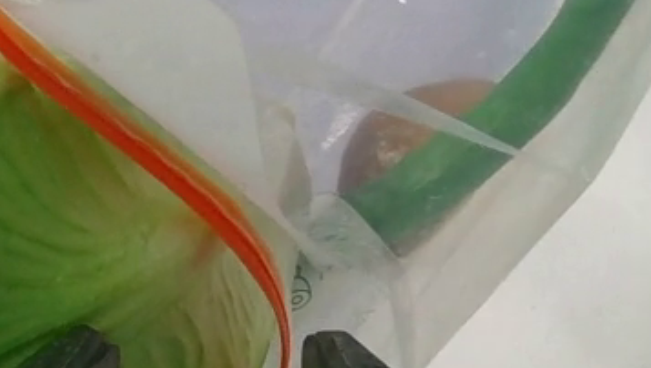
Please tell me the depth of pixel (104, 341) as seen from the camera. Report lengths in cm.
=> 12.8 centimetres.
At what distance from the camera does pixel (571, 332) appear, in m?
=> Pixel (571, 332) sits about 0.439 metres away.
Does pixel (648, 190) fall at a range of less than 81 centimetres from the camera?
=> Yep.
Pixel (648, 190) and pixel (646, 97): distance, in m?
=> Approximately 0.063 metres.
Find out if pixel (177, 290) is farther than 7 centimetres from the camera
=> Yep.
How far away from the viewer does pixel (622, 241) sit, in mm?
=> It's 440 millimetres away.
